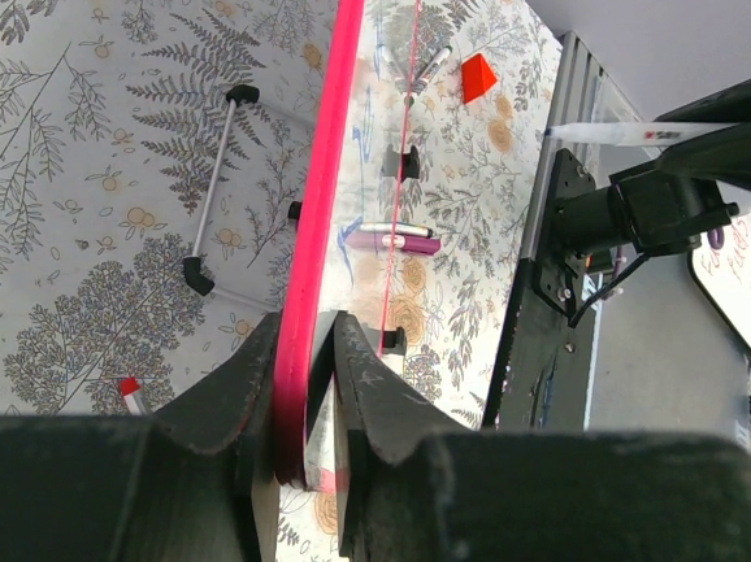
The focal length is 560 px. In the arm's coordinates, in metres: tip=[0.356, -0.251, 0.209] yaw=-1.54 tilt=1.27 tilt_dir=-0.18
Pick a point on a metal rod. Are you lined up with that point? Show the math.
Metal rod: at (233, 104)
Where the gripper would land if lowered straight down: (109, 388)
Gap right in the image ≈ 0.060 m
Gap up in the image ≈ 0.200 m
Image right, in the arm's axes = (cos(yaw), sin(yaw)) = (cos(-1.54), sin(-1.54)) = (0.031, -1.000)
Image up, in the arm's axes = (-sin(yaw), cos(yaw)) = (1.000, 0.031)
Move = gap right × image right + gap up × image up = 0.060 × (0.031, -1.000) + 0.200 × (1.000, 0.031) = (0.202, -0.054) m
New position = tip + move = (0.356, -0.251) + (0.202, -0.054) = (0.558, -0.305) m
Length of the move = √(0.202² + (-0.054)²) = 0.209 m
Lined up (within 0.02 m)? 0.209 ≥ 0.02, so no
